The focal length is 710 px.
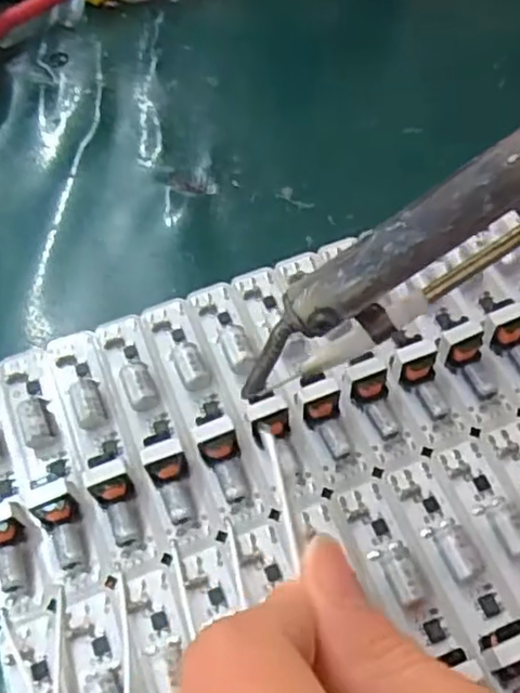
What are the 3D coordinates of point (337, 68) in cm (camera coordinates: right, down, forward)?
(3.3, -11.7, 29.7)

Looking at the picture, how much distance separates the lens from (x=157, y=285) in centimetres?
22.9

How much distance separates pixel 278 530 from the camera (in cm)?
18.7

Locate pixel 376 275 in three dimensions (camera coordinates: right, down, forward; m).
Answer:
(0.025, -0.015, 0.150)

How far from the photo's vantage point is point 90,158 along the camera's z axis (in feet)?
0.855

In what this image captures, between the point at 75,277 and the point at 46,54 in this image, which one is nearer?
the point at 75,277

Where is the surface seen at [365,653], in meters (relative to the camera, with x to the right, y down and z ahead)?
(0.018, 0.054, 0.125)

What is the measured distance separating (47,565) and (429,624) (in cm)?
9.7

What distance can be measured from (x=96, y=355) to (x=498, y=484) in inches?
4.75

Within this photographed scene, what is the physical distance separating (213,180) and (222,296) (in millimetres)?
52

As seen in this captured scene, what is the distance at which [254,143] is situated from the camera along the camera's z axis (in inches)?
10.35

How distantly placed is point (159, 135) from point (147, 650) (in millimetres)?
178

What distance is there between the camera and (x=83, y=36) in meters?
0.301

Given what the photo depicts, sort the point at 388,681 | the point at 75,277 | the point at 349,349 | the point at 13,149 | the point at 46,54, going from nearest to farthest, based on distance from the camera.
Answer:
1. the point at 388,681
2. the point at 349,349
3. the point at 75,277
4. the point at 13,149
5. the point at 46,54

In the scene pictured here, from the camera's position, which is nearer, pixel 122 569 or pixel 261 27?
pixel 122 569

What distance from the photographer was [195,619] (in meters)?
0.176

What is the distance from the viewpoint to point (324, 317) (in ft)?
0.507

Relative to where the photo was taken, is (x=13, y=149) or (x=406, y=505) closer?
(x=406, y=505)

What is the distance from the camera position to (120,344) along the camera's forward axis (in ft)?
0.709

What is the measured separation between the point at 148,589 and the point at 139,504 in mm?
23

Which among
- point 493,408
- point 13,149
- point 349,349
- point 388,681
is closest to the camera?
point 388,681

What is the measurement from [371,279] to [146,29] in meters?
0.201

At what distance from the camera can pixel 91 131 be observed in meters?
0.267
